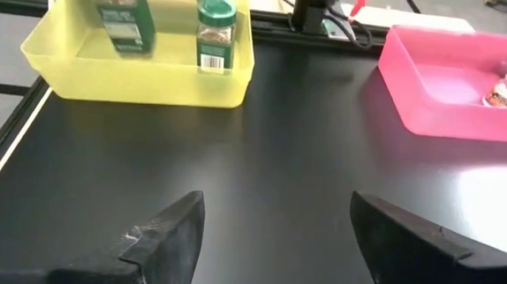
Q: The gripper is over the green-lidded spice jar at <124, 13> and must go to the green lid at <216, 13>. Which way across the image should it move, right or left?
A: right
Q: Measuring x from the photo's centre, increasing to the left, is the green-lidded spice jar at <124, 13>'s horizontal error positive or negative?
A: positive
